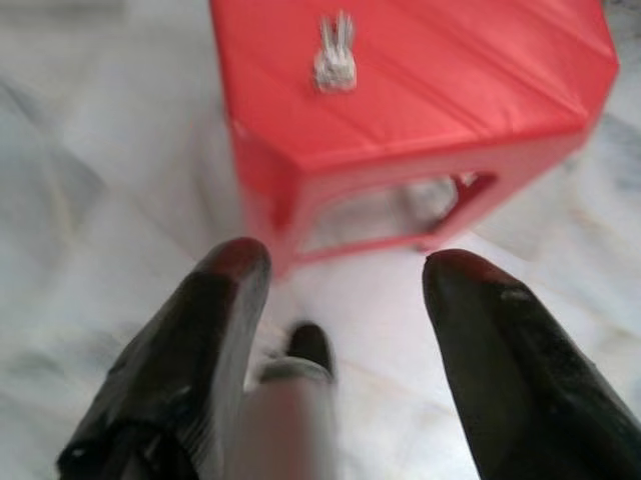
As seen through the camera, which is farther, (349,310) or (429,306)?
(349,310)

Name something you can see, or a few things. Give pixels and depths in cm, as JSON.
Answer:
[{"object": "keys", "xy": [336, 52], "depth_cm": 24.5}]

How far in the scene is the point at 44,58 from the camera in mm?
831

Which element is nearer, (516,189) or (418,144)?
(418,144)

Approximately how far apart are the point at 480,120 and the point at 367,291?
0.439 m

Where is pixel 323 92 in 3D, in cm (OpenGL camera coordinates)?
(0.2, 8.9, -24.2)

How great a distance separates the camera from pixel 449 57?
0.254 m

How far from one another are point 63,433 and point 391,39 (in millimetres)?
696

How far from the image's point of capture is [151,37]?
840mm

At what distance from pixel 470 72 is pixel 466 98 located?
0.019 metres

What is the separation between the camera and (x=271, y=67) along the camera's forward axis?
0.797 ft

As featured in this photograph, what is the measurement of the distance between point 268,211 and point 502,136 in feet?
0.587

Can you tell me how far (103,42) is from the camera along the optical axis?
2.755 feet

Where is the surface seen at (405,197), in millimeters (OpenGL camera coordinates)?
(147, 70, -686)

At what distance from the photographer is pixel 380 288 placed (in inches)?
25.93

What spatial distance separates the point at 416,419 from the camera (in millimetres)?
631

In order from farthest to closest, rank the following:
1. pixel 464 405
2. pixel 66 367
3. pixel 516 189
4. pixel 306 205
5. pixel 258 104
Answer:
pixel 66 367, pixel 516 189, pixel 306 205, pixel 258 104, pixel 464 405

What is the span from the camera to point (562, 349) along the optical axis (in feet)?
0.200
